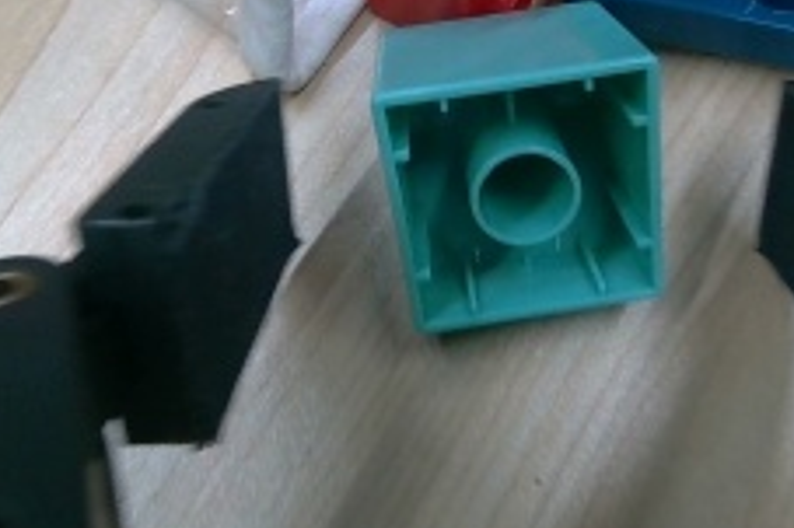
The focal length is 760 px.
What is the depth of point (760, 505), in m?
0.09
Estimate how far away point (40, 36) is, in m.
0.12
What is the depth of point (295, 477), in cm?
9.7
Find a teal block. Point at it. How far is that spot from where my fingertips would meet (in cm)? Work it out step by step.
Where the fingertips would meet: at (516, 128), depth ≈ 10.8 cm
Teal block: at (557, 169), depth ≈ 9.3 cm
Ahead = object depth − fingertip depth = 9.3 − 10.8 = -1.5 cm
Right of the fingertips ≈ 0.4 cm
Down from the fingertips ≈ 0.6 cm
Total distance = √(ahead² + right² + down²) = √((-1.5)² + 0.4² + 0.6²) = 1.7 cm
